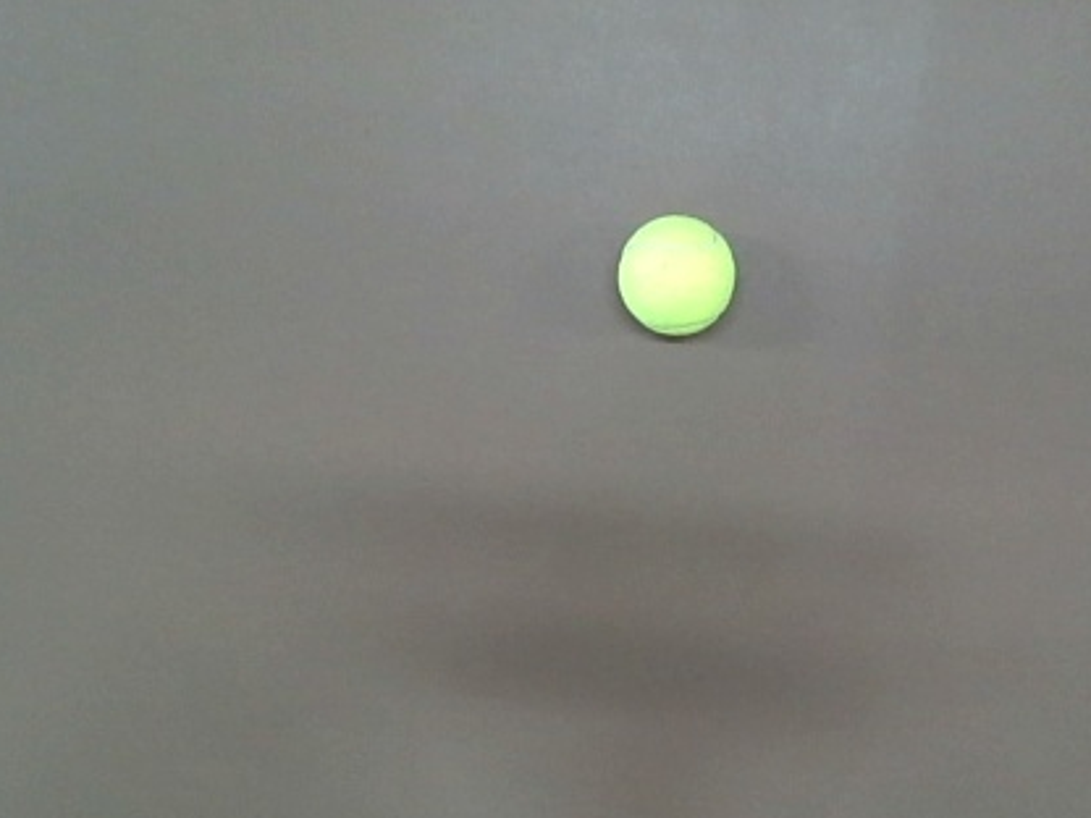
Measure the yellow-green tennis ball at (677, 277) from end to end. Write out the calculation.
True size: about 6.6 cm
Opposite edges: (677, 216), (677, 336)
Size in the image = 336 - 216 = 120 px
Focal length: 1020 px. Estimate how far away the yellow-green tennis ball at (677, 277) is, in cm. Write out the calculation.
Depth = focal length * true size / size in the image = 1020 * 6.6 / 120 = 56.1 cm
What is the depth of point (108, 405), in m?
0.625
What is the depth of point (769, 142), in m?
0.586
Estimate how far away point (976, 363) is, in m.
0.610
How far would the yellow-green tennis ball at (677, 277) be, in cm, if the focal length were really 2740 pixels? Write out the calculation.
Depth = focal length * true size / size in the image = 2740 * 6.6 / 120 = 150.7 cm
